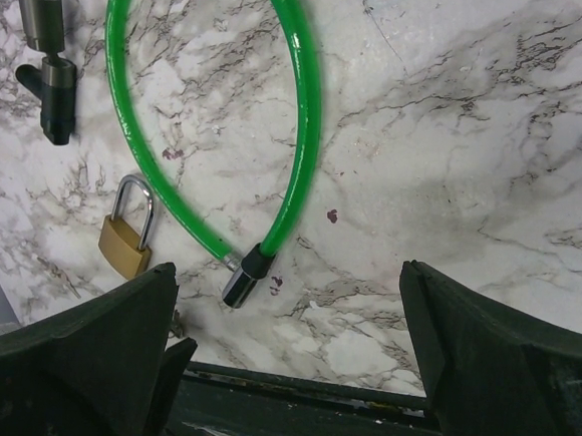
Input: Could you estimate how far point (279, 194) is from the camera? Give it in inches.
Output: 10.8
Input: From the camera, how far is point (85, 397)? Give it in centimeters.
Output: 9.0
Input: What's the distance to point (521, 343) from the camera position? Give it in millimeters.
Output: 71
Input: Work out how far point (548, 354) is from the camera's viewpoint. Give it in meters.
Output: 0.061
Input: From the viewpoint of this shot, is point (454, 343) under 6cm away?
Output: no
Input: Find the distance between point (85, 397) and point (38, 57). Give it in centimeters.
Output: 38.8
